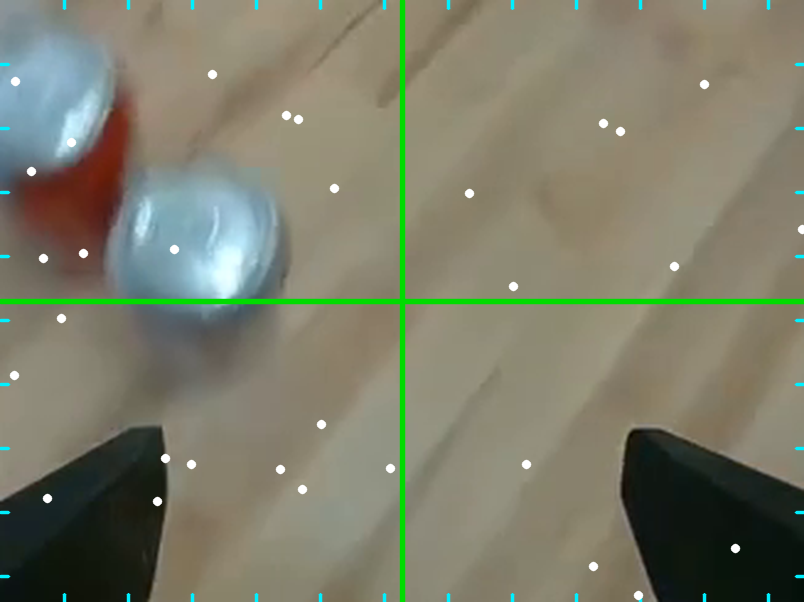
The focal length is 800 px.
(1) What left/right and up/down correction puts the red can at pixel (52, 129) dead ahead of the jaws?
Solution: Pointing the fingers straight at the red can at pixel (52, 129) calls for a shift of 105 mm left and 25 mm up.
